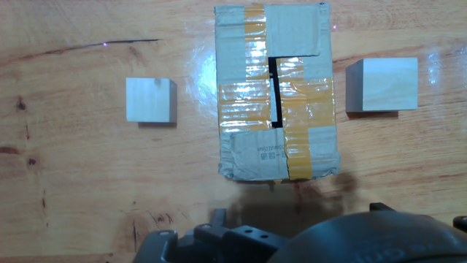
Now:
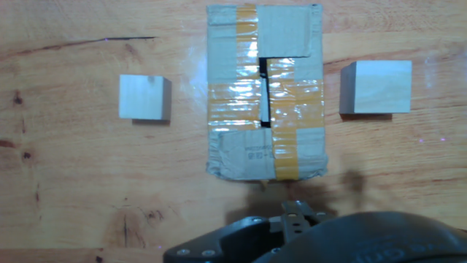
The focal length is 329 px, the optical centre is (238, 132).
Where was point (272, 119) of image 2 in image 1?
[283, 119]
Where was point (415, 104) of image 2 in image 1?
[421, 100]
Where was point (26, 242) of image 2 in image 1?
[33, 249]
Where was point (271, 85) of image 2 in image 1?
[281, 84]
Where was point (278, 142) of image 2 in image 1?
[290, 142]
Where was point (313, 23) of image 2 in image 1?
[322, 21]
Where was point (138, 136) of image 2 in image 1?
[144, 139]
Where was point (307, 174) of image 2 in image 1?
[320, 173]
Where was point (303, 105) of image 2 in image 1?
[314, 104]
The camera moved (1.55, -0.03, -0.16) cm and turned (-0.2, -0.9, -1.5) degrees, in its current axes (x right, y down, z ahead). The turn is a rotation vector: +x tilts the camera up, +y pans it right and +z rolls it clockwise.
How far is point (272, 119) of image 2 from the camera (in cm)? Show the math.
Same point in image 1: (283, 119)
Lens distortion: small
Without the rotation = (283, 119) rotated by (0.2, 0.9, 1.5) degrees = (289, 119)
Disparity in x = 289 − 272 = 17 px
Pixels from centre = 289 − 238 = 51 px
Depth = (focal length × move right − pixels from centre × move ahead) / disparity = (329 × 1.55 − 51 × (-0.16)) / 17 = (509.95 − (-8.16)) / 17 = 518.11 / 17 = 30.5 cm
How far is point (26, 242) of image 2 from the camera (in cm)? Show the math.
Same point in image 1: (33, 249)
Lens distortion: small
Without the rotation = (33, 249) rotated by (0.2, 0.9, 1.5) degrees = (37, 241)
Disparity in x = 37 − 26 = 11 px
Pixels from centre = 37 − 238 = -201 px
Depth = (focal length × move right − pixels from centre × move ahead) / disparity = (329 × 1.55 − (-201) × (-0.16)) / 11 = (509.95 − 32.16) / 11 = 477.79 / 11 = 43.4 cm
